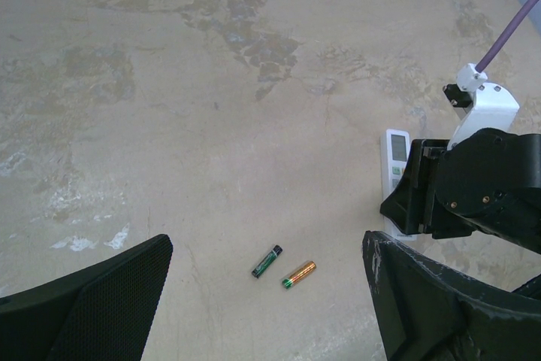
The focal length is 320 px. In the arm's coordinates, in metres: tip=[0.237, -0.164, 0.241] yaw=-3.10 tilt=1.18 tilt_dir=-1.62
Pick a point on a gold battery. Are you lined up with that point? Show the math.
Gold battery: pixel (308, 267)
Spot straight below the gripper: (234, 269)
Offset right in the picture: about 0.084 m
Offset up in the picture: about 0.004 m
Picture right, in the arm's axes = (cos(yaw), sin(yaw)) = (cos(-3.10), sin(-3.10)) = (-0.999, -0.042)
Picture up, in the arm's axes = (-sin(yaw), cos(yaw)) = (0.042, -0.999)
Move = offset right * picture right + offset up * picture up = 0.084 * (-0.999, -0.042) + 0.004 * (0.042, -0.999) = (-0.084, -0.008) m
Goal = tip + move = (0.237, -0.164) + (-0.084, -0.008) = (0.153, -0.172) m
Length of the move = sqrt((-0.084)^2 + (-0.008)^2) = 0.084 m
Lined up (within 0.02 m)? 0.084 >= 0.02, so no
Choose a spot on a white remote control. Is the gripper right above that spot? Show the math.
White remote control: pixel (394, 139)
Spot straight below the gripper: (234, 269)
Offset right in the picture: about 0.207 m
Offset up in the picture: about 0.175 m
Picture right, in the arm's axes = (cos(yaw), sin(yaw)) = (cos(-3.10), sin(-3.10)) = (-0.999, -0.042)
Picture up, in the arm's axes = (-sin(yaw), cos(yaw)) = (0.042, -0.999)
Move = offset right * picture right + offset up * picture up = 0.207 * (-0.999, -0.042) + 0.175 * (0.042, -0.999) = (-0.199, -0.184) m
Goal = tip + move = (0.237, -0.164) + (-0.199, -0.184) = (0.038, -0.348) m
Length of the move = sqrt((-0.199)^2 + (-0.184)^2) = 0.271 m
Lined up (within 0.02 m)? 0.271 >= 0.02, so no
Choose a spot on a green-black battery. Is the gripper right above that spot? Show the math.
Green-black battery: pixel (275, 252)
Spot straight below the gripper: (234, 269)
Offset right in the picture: about 0.045 m
Offset up in the picture: about 0.019 m
Picture right, in the arm's axes = (cos(yaw), sin(yaw)) = (cos(-3.10), sin(-3.10)) = (-0.999, -0.042)
Picture up, in the arm's axes = (-sin(yaw), cos(yaw)) = (0.042, -0.999)
Move = offset right * picture right + offset up * picture up = 0.045 * (-0.999, -0.042) + 0.019 * (0.042, -0.999) = (-0.044, -0.021) m
Goal = tip + move = (0.237, -0.164) + (-0.044, -0.021) = (0.193, -0.185) m
Length of the move = sqrt((-0.044)^2 + (-0.021)^2) = 0.049 m
Lined up (within 0.02 m)? 0.049 >= 0.02, so no
